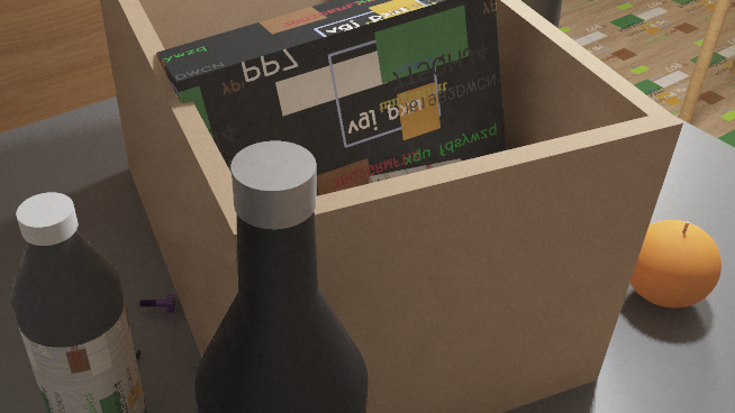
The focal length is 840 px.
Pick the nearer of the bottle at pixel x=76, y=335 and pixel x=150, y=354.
The bottle at pixel x=76, y=335 is nearer the lens.
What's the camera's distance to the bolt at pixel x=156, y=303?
That's 641 mm.
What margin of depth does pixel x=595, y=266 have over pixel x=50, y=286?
75 mm farther.
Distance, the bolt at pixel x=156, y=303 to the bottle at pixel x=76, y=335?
Approximately 176 mm.
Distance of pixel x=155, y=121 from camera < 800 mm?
yes
